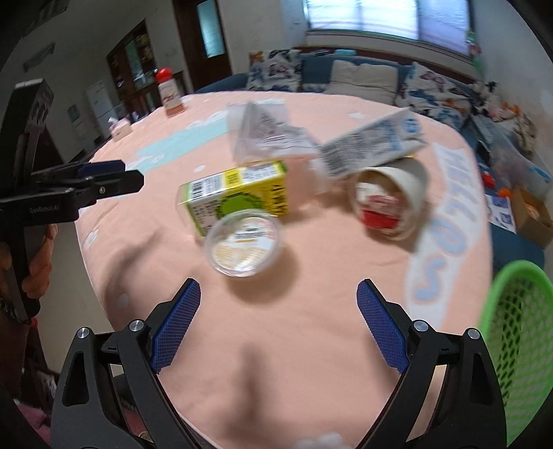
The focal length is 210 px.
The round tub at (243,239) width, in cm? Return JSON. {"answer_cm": 6.5}
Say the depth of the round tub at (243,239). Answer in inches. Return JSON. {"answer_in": 7.0}
